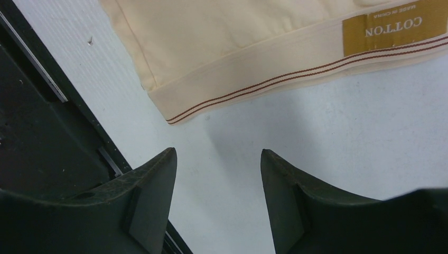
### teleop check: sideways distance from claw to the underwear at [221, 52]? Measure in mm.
Right: 3mm

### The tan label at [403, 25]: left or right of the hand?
Right

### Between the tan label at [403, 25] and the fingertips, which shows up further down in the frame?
The fingertips

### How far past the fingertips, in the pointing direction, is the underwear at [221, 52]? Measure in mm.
65mm

